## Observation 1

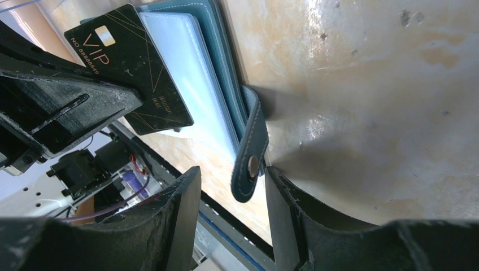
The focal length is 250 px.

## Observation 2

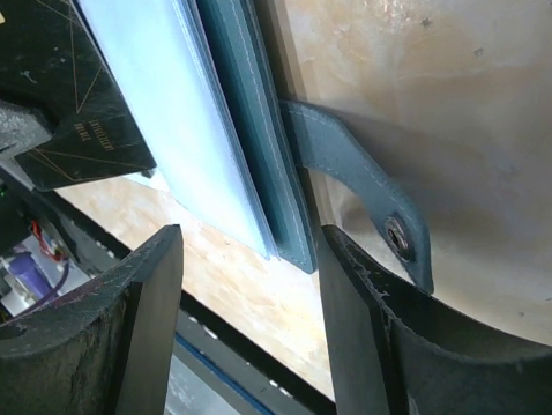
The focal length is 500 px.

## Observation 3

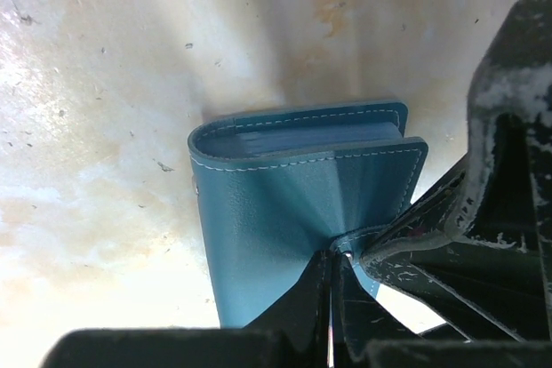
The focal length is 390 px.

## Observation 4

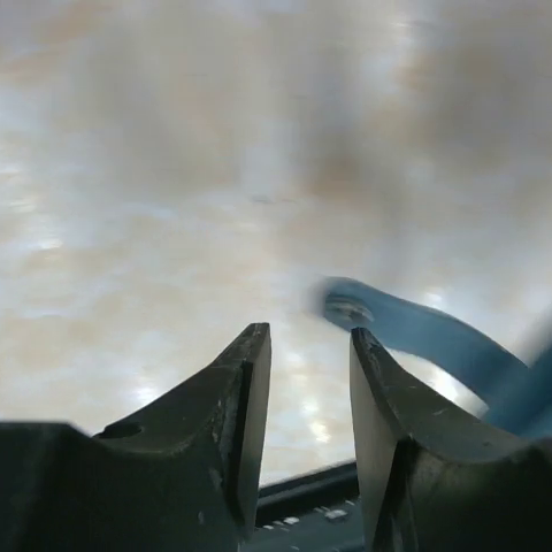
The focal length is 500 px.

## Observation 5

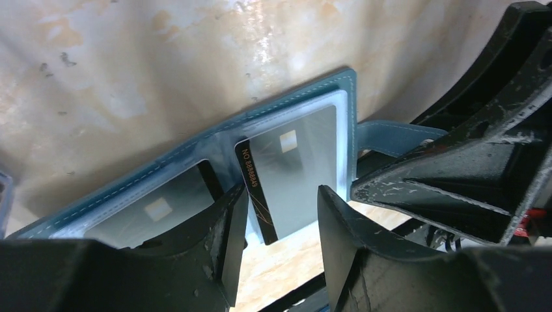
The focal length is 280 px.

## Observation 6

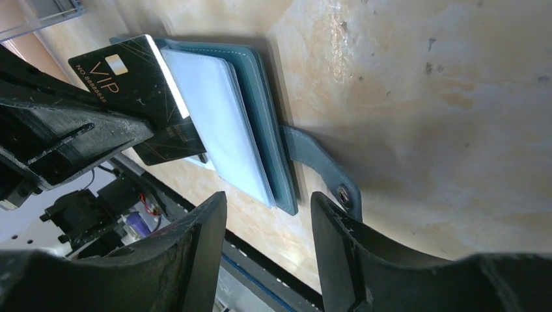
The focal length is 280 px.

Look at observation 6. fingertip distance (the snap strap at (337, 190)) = 38 millimeters
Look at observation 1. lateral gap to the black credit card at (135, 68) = Left by 66 millimeters
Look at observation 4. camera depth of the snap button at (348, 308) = 231 millimeters
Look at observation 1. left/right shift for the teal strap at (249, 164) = Right by 8 millimeters
